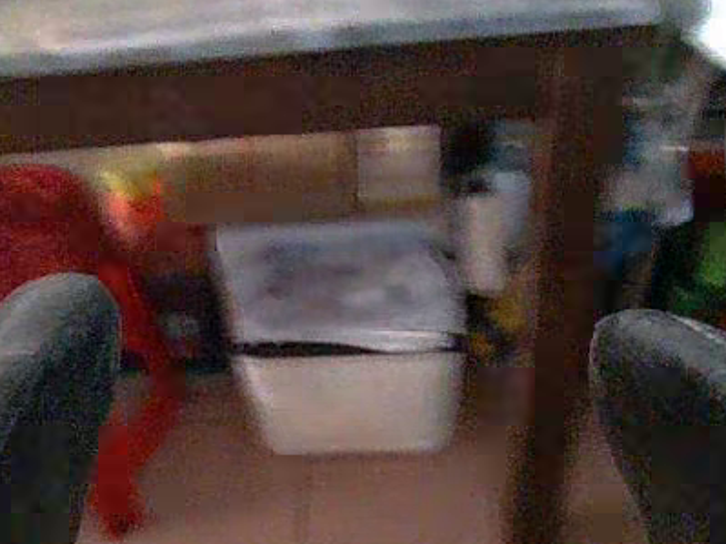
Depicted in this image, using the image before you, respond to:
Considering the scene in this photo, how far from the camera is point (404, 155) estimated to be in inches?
44.75

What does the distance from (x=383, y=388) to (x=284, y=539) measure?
0.244 meters

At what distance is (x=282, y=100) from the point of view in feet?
1.990

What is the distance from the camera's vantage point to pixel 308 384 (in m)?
1.017

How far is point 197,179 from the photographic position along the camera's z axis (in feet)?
3.683

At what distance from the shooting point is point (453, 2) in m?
0.595

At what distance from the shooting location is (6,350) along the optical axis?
74 millimetres

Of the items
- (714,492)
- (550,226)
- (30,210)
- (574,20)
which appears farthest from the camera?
(30,210)

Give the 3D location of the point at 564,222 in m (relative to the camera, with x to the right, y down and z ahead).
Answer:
(0.178, -0.044, 0.671)

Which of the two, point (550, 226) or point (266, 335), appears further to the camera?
point (266, 335)

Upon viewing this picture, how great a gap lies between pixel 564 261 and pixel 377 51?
0.264 metres

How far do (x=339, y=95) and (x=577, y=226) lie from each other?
0.244 meters

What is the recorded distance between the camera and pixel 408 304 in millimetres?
999

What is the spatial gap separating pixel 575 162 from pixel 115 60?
1.263ft

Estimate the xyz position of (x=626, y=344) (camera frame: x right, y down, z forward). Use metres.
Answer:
(0.033, 0.009, 0.097)

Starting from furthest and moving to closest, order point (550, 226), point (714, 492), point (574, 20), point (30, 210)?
point (30, 210)
point (550, 226)
point (574, 20)
point (714, 492)

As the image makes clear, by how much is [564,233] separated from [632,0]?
0.202m

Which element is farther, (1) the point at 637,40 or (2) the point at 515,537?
(2) the point at 515,537

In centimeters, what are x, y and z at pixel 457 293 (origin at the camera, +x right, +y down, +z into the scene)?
(12.8, 3.0, 103.4)

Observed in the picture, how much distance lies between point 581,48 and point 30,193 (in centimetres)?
69.6

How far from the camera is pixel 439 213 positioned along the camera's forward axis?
1156 mm

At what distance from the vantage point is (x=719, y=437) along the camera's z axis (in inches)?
3.02

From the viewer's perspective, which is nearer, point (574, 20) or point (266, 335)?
point (574, 20)
